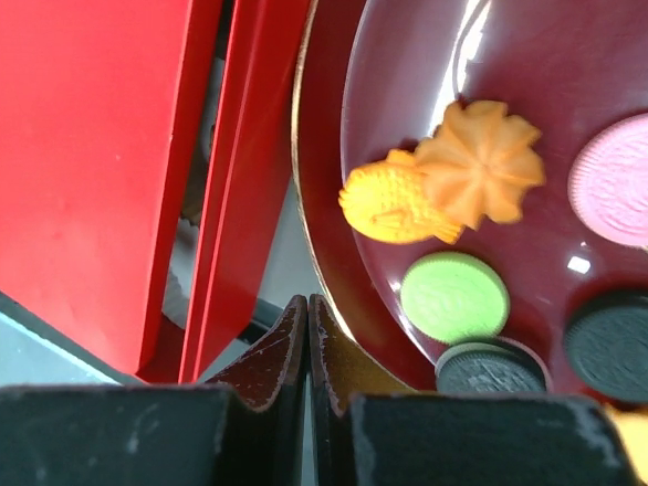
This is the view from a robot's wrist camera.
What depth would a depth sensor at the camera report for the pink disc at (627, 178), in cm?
13.9
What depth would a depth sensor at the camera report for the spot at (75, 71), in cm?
13.6
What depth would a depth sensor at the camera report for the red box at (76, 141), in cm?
14.9
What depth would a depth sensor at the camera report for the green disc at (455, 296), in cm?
18.4
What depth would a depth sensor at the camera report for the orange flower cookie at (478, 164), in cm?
14.4
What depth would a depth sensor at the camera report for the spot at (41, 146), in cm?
15.8
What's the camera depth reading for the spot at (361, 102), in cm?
17.1
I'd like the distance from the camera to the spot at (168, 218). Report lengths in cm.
15.4
